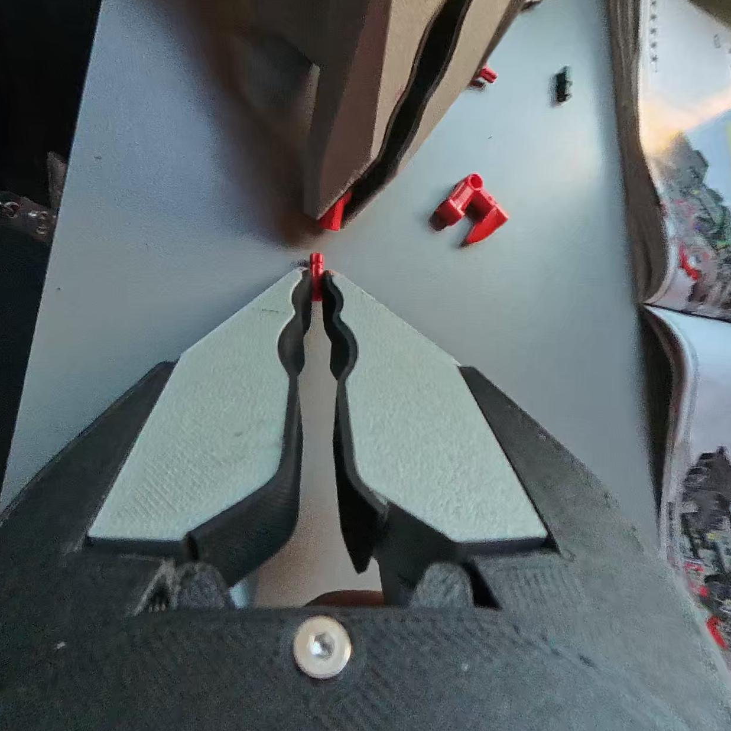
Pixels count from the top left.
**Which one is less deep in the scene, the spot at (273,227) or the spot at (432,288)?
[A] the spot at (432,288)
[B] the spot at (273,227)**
[B] the spot at (273,227)

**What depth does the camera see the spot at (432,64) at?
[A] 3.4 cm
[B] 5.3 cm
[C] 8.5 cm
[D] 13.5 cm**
[D] 13.5 cm

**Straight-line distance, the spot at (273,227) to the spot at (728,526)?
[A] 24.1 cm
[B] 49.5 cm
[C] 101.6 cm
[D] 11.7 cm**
[A] 24.1 cm

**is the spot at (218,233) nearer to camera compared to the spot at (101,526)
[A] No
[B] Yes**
[A] No

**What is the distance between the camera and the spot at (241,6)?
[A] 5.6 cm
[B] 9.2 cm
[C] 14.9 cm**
[C] 14.9 cm

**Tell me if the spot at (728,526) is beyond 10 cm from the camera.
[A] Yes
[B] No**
[A] Yes

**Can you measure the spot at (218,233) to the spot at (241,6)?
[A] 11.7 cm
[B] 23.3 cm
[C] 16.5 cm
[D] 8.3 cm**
[D] 8.3 cm

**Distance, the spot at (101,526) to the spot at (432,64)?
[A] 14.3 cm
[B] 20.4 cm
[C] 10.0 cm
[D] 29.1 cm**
[A] 14.3 cm

